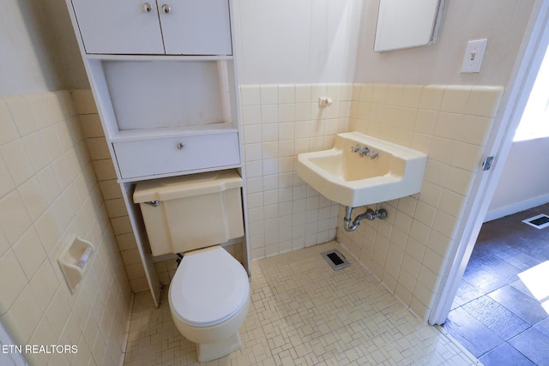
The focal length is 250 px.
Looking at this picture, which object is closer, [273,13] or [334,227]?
[273,13]

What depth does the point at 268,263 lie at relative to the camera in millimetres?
1776

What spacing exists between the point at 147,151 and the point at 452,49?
1356 mm

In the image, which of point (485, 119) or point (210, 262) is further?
point (210, 262)

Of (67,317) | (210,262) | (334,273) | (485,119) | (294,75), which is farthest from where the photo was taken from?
(334,273)

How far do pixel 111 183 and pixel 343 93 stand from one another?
1.42 m

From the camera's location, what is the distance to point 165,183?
3.96 feet

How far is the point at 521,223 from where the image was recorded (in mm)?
2158

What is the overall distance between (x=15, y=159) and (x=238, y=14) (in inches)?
42.6

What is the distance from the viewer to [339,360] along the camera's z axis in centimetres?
117

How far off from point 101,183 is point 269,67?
3.49 ft

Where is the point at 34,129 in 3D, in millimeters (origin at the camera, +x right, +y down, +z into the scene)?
(-744, -165, 766)

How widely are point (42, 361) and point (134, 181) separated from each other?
2.32ft

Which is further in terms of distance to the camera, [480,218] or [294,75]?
[294,75]

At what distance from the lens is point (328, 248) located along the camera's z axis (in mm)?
1923

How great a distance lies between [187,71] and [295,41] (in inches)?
23.8

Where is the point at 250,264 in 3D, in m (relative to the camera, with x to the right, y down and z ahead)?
(-0.16, 0.56, 1.71)

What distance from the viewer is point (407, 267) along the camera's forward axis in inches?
54.4

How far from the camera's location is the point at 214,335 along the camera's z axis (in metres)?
0.95

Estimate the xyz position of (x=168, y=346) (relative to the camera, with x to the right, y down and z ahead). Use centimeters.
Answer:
(-53, 81, 123)

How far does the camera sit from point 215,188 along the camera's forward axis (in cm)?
123

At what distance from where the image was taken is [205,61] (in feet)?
4.06

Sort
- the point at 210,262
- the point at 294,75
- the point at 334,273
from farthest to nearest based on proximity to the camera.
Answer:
the point at 334,273
the point at 294,75
the point at 210,262
